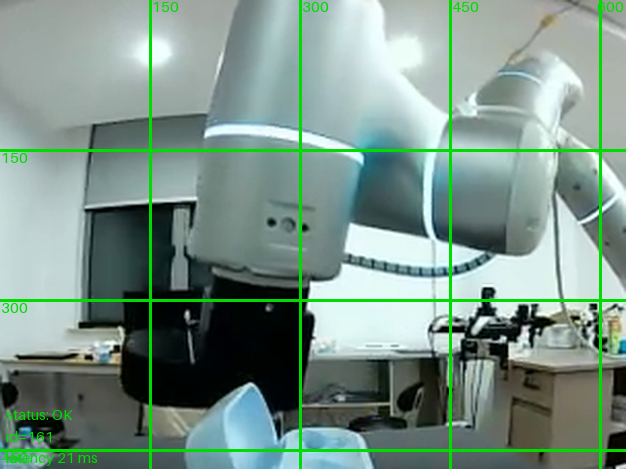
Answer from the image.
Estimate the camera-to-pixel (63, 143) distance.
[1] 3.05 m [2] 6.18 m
[1] 3.05 m
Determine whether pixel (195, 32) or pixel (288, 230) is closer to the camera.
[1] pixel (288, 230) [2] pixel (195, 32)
[1] pixel (288, 230)
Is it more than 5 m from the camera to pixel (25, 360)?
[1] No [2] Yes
[1] No
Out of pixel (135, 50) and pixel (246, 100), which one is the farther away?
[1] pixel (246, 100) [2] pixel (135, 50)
[2] pixel (135, 50)
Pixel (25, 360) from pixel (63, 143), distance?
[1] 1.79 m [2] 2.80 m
[1] 1.79 m
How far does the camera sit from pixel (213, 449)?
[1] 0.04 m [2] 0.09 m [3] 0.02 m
[2] 0.09 m
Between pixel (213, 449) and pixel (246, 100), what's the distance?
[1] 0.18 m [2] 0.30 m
[1] 0.18 m
